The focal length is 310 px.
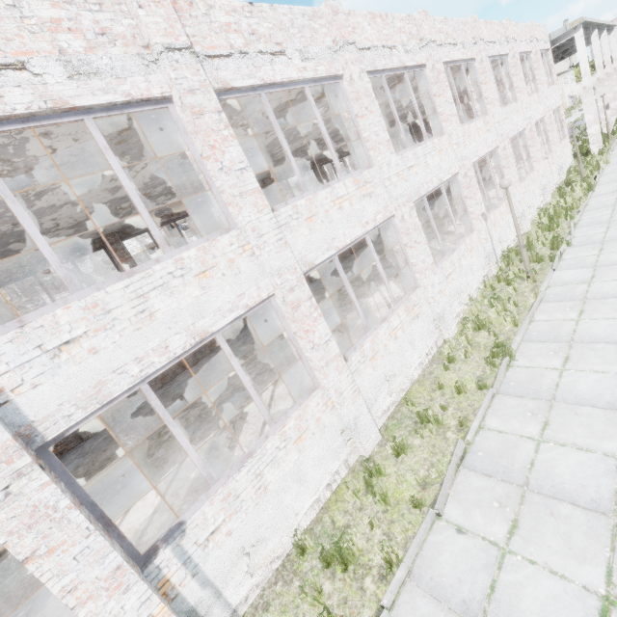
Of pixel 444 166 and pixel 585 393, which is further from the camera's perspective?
pixel 444 166

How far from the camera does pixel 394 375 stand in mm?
7770

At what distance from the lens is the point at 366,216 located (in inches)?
296

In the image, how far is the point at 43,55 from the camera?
3.86 m

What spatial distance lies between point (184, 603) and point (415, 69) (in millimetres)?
13790

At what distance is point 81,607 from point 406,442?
5.44 metres

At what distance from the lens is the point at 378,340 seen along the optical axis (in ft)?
24.5

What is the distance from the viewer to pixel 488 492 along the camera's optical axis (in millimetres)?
4953

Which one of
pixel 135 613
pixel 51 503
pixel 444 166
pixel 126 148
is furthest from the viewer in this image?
pixel 444 166

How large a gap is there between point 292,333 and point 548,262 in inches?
399

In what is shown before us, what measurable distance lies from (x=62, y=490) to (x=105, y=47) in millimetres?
5771

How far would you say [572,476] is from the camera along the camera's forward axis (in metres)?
4.62

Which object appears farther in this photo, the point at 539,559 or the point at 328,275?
the point at 328,275

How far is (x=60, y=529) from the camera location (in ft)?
11.5

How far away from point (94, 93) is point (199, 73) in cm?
159

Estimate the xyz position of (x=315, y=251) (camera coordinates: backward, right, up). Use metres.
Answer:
(-6.42, 0.15, 1.19)

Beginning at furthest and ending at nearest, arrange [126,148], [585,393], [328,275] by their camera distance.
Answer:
[328,275] > [126,148] > [585,393]

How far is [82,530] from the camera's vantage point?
143 inches

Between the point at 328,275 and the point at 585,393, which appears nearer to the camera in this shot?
the point at 585,393

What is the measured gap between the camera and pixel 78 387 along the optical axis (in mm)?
3848

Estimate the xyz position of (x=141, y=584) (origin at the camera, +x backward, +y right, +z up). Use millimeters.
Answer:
(-3949, -2141, -3536)

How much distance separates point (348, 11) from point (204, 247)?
7.36 metres

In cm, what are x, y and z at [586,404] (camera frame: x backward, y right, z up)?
(-554, 499, -172)
